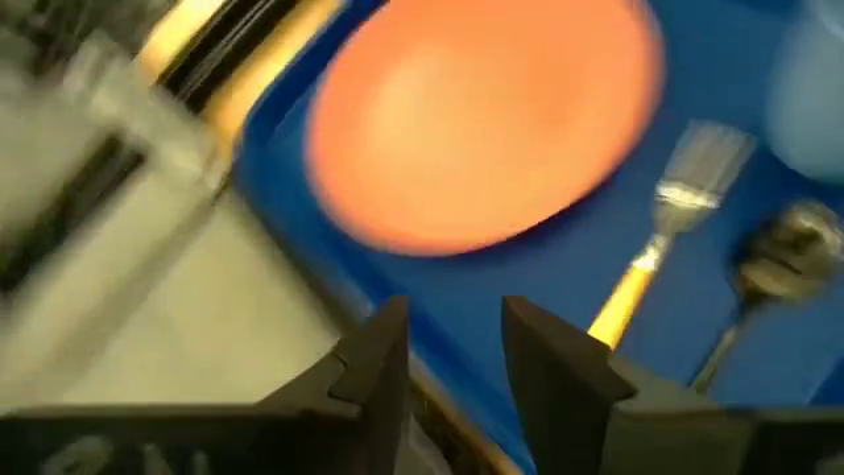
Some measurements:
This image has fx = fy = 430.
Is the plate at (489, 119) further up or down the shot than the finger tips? up
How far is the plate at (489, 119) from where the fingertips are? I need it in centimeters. 22.5
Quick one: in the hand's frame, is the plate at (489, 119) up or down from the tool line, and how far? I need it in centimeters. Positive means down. -2.8
